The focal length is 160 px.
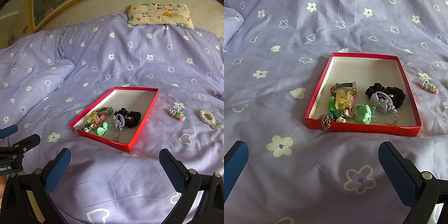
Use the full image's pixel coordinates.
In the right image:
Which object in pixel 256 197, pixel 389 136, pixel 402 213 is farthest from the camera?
pixel 389 136

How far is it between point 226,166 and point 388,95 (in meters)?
0.30

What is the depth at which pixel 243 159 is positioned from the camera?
0.295 feet

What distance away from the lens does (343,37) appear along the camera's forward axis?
0.55m

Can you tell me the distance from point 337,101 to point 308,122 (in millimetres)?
68

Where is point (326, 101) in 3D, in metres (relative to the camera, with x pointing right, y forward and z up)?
(-0.021, 0.341, 0.023)

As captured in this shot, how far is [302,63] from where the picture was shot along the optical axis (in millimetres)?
434

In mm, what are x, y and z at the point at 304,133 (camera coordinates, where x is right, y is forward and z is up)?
(-54, 268, -37)

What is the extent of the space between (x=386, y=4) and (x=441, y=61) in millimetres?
346

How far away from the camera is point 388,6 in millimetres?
555

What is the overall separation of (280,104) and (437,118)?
0.34m

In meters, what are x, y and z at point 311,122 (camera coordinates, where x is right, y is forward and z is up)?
(-0.045, 0.275, -0.019)

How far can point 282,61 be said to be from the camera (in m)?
0.44

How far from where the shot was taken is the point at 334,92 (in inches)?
13.45

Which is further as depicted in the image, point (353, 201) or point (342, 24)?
point (342, 24)

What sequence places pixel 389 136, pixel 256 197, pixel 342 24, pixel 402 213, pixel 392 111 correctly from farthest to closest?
pixel 342 24 → pixel 392 111 → pixel 389 136 → pixel 256 197 → pixel 402 213

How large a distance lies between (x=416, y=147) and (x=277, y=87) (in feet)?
1.06

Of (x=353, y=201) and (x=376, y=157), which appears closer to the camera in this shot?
(x=353, y=201)

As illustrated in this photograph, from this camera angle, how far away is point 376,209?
164 mm

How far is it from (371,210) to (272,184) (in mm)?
138

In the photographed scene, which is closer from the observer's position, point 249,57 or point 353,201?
point 353,201

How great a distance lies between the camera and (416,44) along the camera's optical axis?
0.55m

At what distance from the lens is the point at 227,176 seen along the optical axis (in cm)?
6.6
